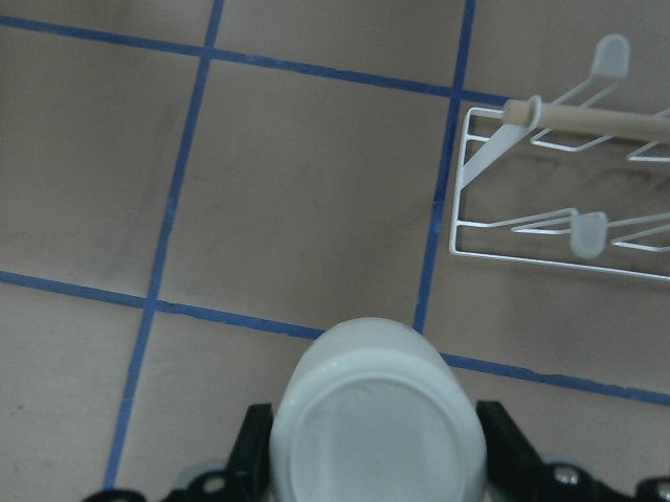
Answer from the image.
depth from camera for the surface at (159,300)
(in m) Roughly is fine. Close to 0.44 metres.
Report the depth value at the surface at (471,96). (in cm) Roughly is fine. Maybe 45 centimetres.
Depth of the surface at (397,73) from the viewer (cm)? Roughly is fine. I'd say 45 centimetres.
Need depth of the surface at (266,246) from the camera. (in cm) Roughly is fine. The camera is 44 centimetres from the surface at (266,246).
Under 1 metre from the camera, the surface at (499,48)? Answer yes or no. Yes.
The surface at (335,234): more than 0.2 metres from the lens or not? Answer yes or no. Yes.
